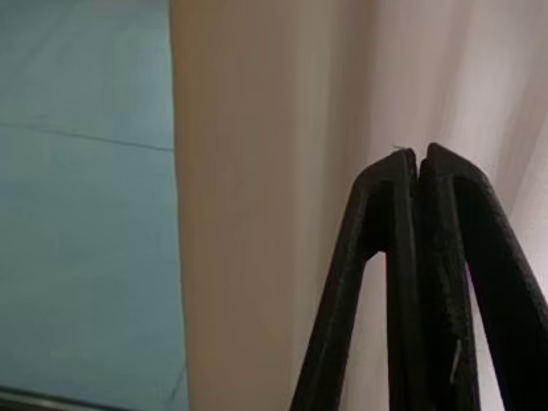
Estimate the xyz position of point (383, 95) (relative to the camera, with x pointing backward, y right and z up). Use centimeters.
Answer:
(-51.4, 6.6, 6.6)

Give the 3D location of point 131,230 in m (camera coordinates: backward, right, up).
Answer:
(-1.456, -0.238, -0.044)

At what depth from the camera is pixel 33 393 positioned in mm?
1234

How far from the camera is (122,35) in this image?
1.836 metres

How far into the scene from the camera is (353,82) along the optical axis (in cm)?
50.9

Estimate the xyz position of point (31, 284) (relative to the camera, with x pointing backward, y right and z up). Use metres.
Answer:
(-1.372, -0.379, -0.126)

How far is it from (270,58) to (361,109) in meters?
0.075

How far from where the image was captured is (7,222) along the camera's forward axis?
1.468 meters

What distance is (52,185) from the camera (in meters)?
1.529

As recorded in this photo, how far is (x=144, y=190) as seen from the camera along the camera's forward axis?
1.517m

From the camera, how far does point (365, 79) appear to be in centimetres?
51.1

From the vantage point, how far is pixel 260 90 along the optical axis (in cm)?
49.1

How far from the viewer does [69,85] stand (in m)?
1.722
